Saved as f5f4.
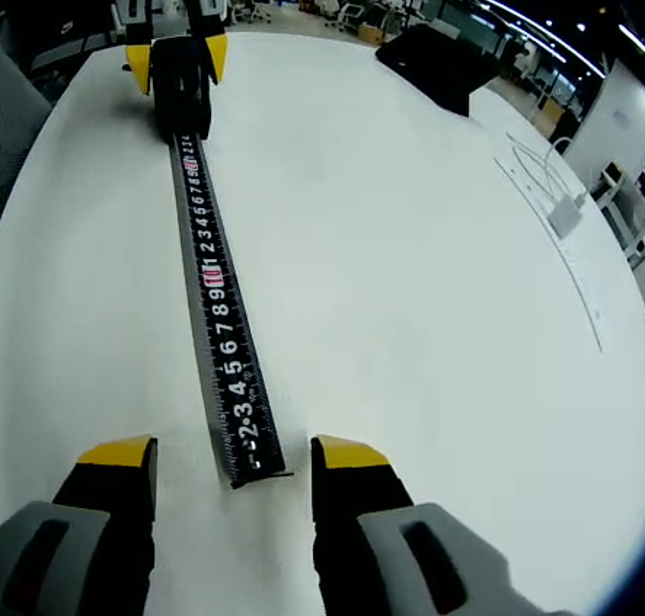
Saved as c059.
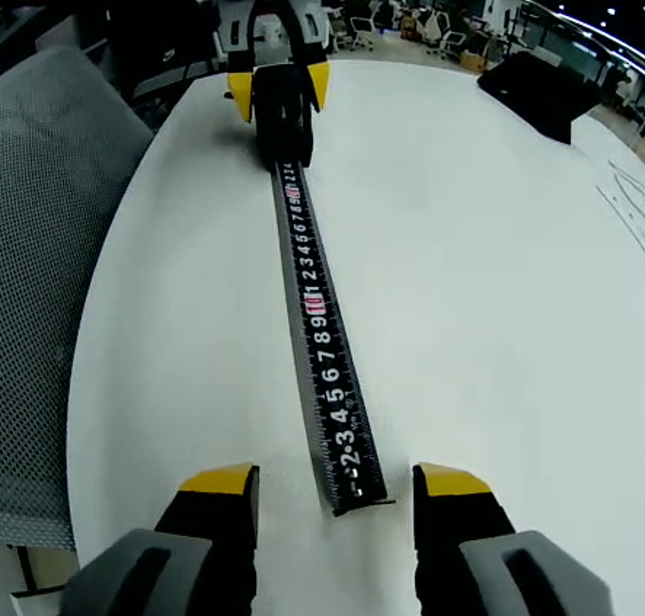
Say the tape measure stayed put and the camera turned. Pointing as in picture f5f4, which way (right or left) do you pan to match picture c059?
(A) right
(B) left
B
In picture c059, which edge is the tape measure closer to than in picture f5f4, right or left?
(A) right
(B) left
A
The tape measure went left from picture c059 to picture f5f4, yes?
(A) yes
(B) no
A
